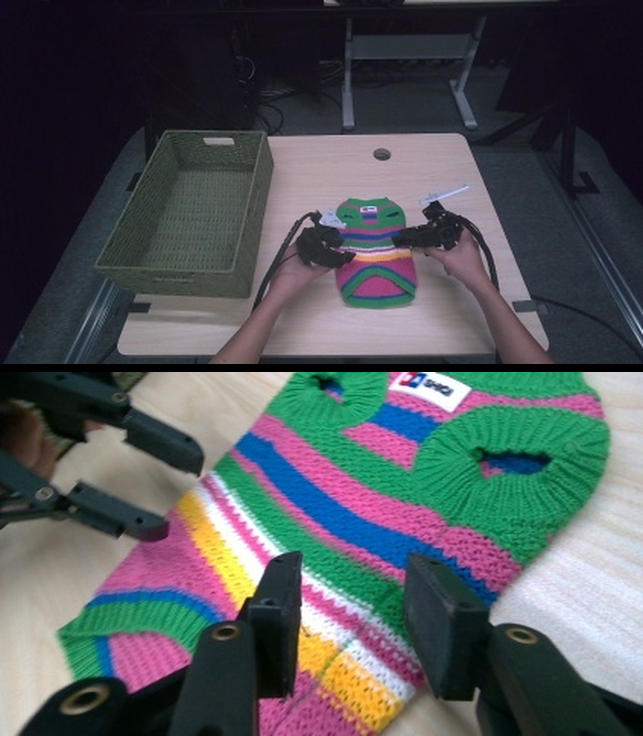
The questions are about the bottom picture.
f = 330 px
Prompt: the depth at the white label near (429, 389) (centimetres)?
Response: 15.4

Prompt: Which is closer: pixel (47, 642), pixel (313, 530)?
Response: pixel (313, 530)

Prompt: What's the camera's distance to pixel (402, 634) (centimetres)?
Response: 11.9

Prompt: Pixel (48, 618) or pixel (620, 640): which one is farther away from the camera?
Response: pixel (48, 618)

Prompt: Based on this photo, what's the distance between the white label near (429, 389) and pixel (204, 512) (centimetres)?
Response: 13.1

Prompt: If you stretched a string from pixel (402, 634) straight to pixel (313, 530), how long would it be (centimetres)?
Response: 6.1

Prompt: What depth would a depth sensor at the camera report for pixel (95, 524) (centimetres)?
Response: 15.0

Prompt: For this image, determine the depth of pixel (204, 512). Answer in centimetres.
Response: 18.2

